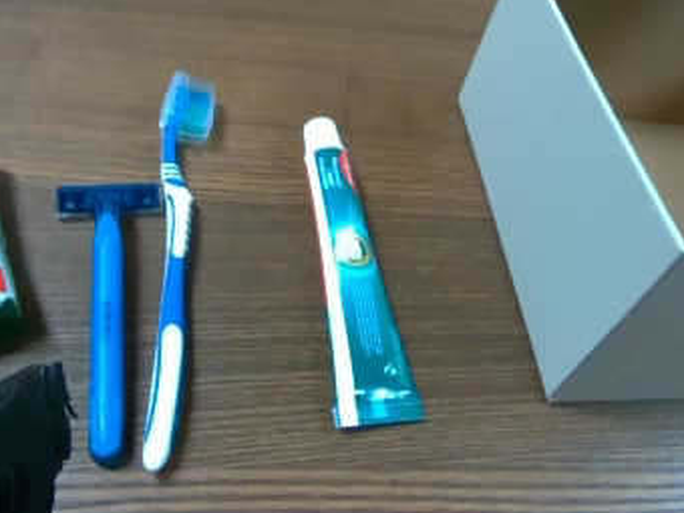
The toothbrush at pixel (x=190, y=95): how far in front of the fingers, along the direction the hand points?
9.2 in.
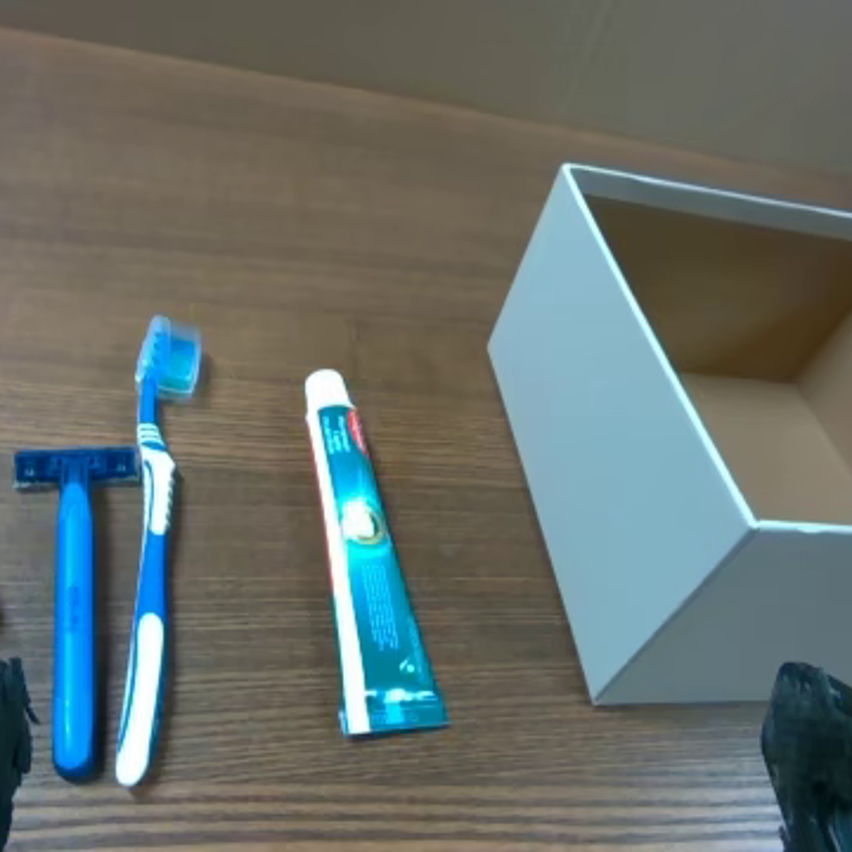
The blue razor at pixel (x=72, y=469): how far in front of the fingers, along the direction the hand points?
6.4 in.
